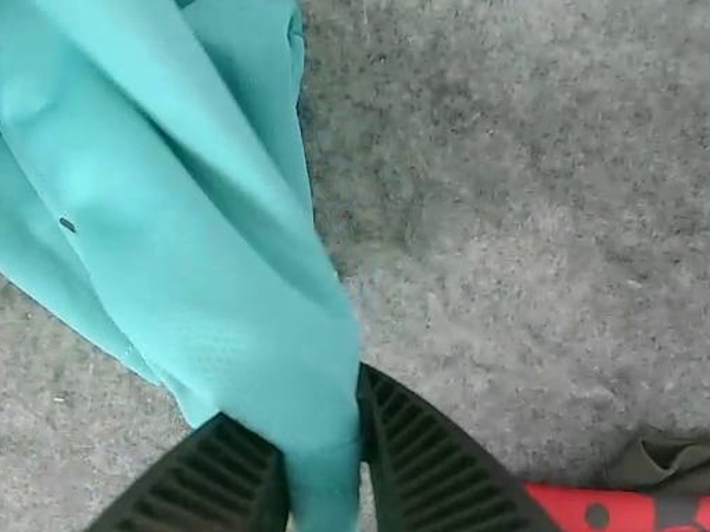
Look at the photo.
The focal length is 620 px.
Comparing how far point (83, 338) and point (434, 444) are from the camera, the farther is point (83, 338).
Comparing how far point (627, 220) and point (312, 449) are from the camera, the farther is point (627, 220).
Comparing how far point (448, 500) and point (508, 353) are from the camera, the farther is point (508, 353).
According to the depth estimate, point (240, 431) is 10.9 cm from the camera.
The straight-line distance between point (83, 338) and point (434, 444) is 17.0 cm.
